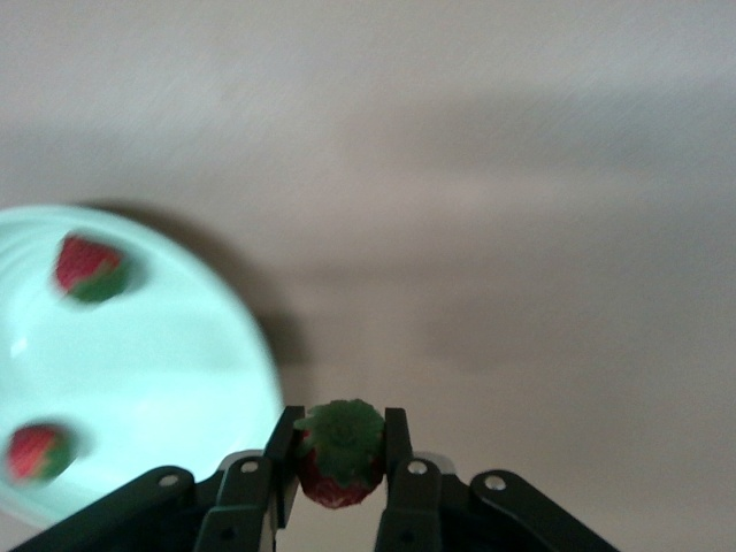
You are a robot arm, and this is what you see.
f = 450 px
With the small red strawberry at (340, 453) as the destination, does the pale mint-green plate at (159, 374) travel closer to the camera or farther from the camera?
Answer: Closer
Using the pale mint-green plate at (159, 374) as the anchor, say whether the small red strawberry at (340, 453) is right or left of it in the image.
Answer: Right
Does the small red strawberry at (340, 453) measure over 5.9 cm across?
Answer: No
